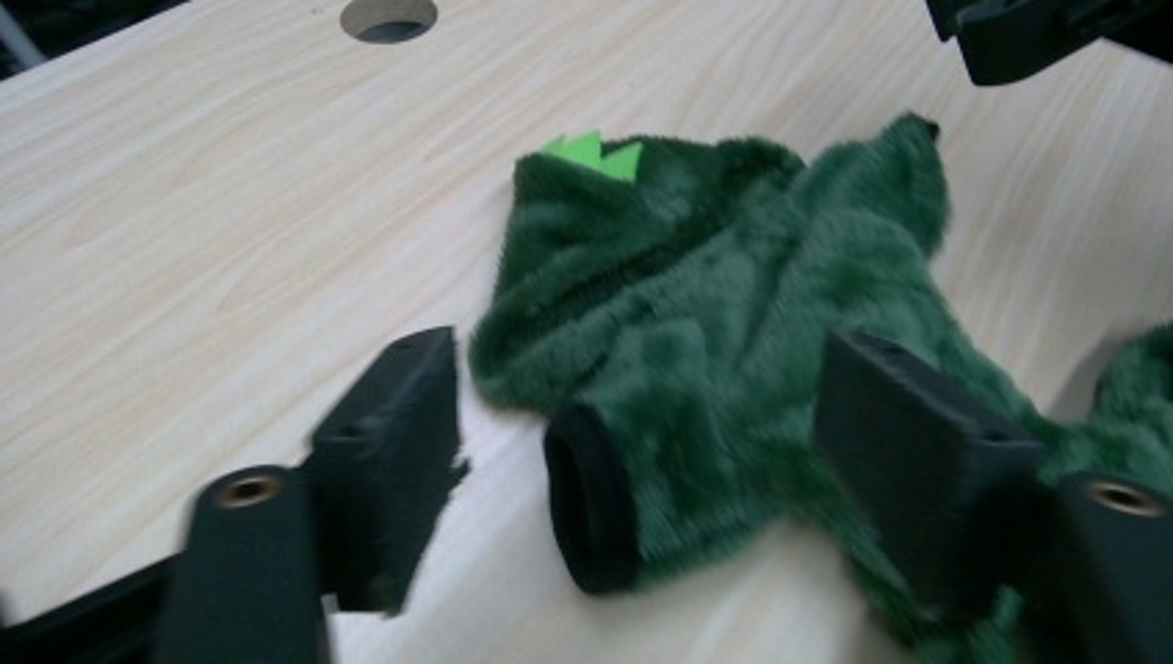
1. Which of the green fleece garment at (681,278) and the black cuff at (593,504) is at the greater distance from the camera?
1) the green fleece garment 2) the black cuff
1
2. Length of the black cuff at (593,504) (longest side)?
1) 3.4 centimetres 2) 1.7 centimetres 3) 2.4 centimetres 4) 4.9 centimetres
4
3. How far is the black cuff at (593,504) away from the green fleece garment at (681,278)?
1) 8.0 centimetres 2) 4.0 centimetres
1
